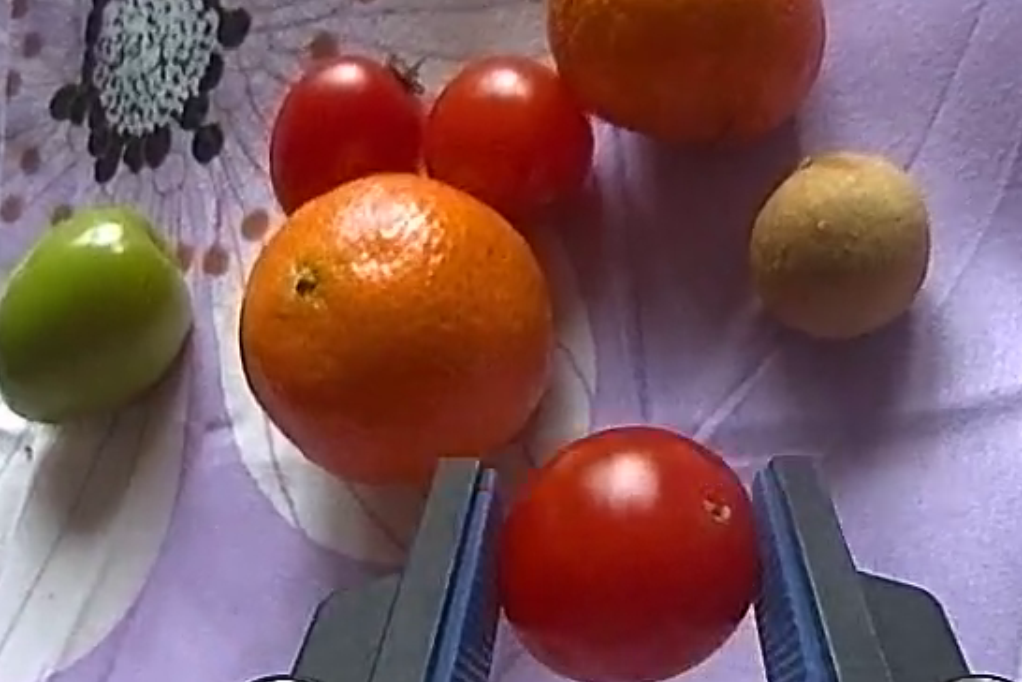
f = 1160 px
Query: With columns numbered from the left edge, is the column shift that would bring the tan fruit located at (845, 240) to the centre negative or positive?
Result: negative
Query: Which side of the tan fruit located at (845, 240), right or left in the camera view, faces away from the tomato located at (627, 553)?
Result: right
